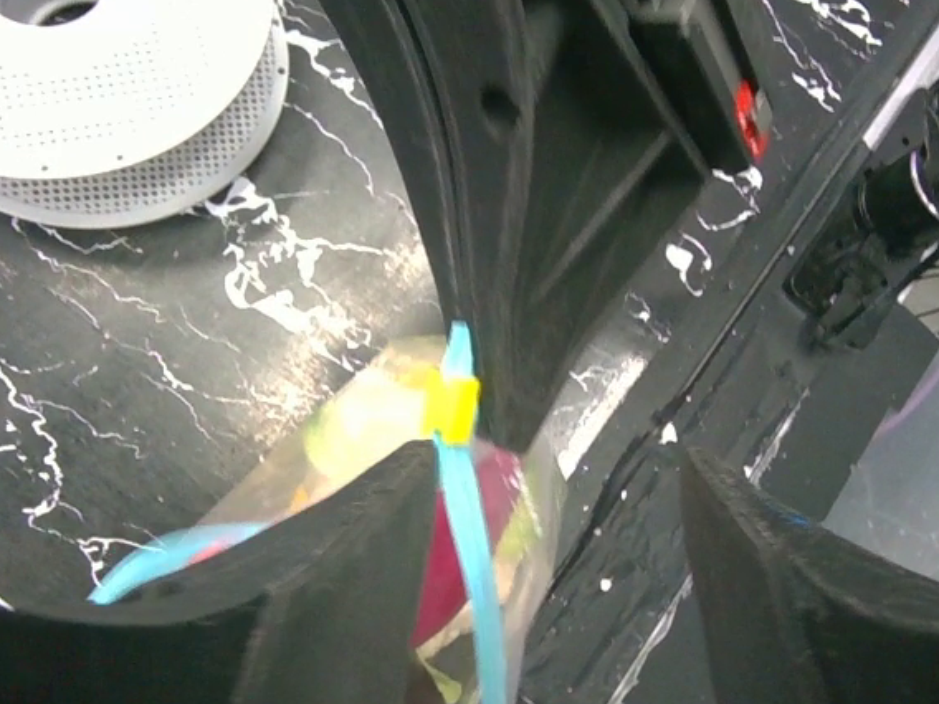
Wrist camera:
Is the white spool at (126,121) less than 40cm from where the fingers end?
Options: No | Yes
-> Yes
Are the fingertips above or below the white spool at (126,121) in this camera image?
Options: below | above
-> below
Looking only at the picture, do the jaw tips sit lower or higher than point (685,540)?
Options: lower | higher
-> higher
